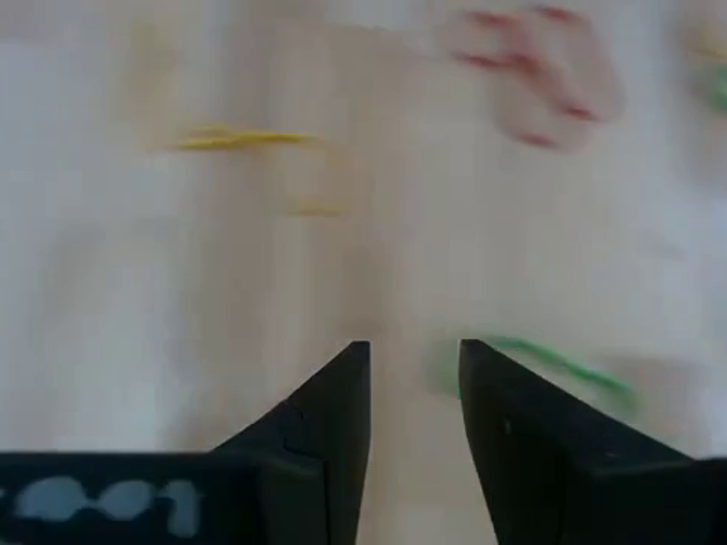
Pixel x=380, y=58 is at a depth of 22.2 cm.
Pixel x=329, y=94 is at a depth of 21.4 cm.
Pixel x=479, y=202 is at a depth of 21.0 cm.
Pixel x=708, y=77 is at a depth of 24.6 cm.
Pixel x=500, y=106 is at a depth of 22.4 cm.
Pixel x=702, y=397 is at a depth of 20.1 cm.
